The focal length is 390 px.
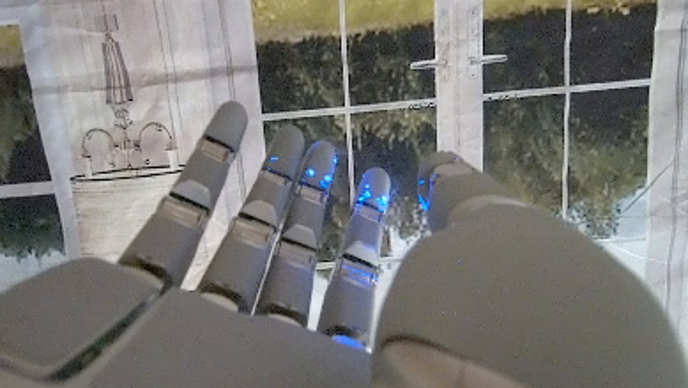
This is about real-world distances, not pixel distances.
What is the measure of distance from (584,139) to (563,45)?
78 mm

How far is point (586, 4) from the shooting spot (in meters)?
0.36

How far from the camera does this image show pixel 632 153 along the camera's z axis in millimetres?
376

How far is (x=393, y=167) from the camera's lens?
0.36 m

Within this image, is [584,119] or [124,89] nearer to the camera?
[124,89]

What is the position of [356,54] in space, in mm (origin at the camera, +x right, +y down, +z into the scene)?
(9, -109, 347)

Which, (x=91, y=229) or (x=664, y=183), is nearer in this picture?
(x=91, y=229)

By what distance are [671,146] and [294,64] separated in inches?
13.49

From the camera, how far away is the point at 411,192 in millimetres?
365

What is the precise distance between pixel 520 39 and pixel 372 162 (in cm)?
15.7

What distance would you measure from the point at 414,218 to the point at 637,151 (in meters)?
0.21

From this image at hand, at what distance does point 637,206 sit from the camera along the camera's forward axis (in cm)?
38.1

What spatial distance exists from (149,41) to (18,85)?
0.12 m

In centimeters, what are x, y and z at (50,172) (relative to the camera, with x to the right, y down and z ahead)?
(-26.2, -1.7, 33.4)

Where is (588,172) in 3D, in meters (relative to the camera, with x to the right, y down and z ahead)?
(0.219, -0.016, 0.375)

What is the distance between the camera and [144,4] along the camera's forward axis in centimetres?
32.2

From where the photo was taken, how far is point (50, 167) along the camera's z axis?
334mm

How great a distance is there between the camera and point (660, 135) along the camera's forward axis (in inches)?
14.79

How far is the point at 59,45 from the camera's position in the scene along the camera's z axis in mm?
320

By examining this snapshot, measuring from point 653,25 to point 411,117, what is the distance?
216 millimetres
